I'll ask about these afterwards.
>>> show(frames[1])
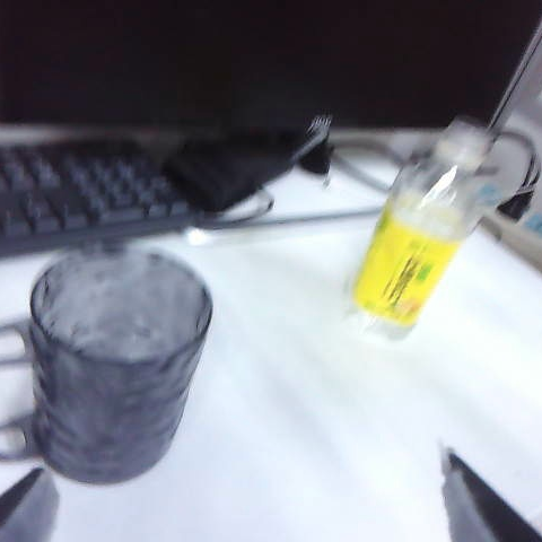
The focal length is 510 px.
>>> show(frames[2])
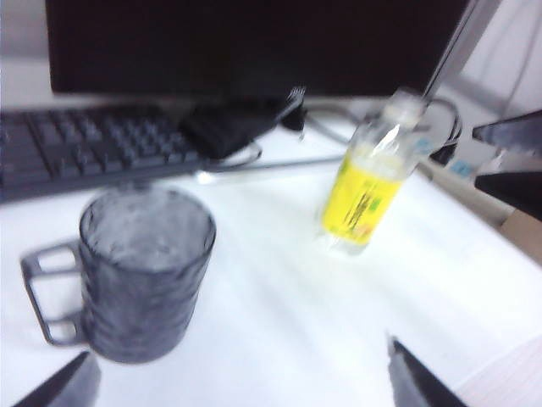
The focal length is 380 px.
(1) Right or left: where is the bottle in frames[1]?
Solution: right
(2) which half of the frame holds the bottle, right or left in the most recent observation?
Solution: right
